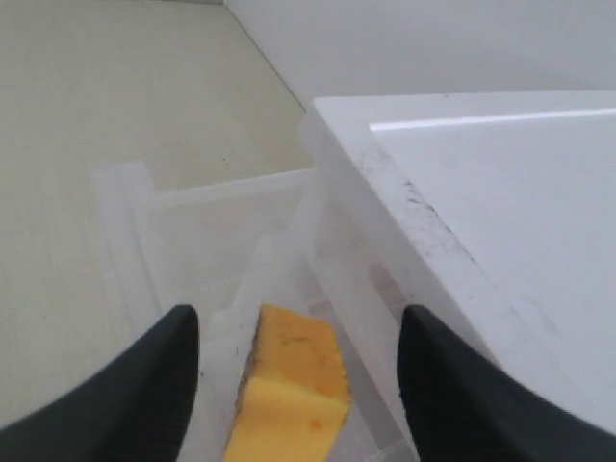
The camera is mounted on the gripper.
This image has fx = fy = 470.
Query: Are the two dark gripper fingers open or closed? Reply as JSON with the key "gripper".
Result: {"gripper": "open"}
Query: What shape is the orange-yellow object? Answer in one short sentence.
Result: It is a chunky block with fairly flat faces.
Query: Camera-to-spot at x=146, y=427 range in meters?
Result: Approximately 0.068 m.
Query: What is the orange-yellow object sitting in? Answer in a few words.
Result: a clear, see-through container
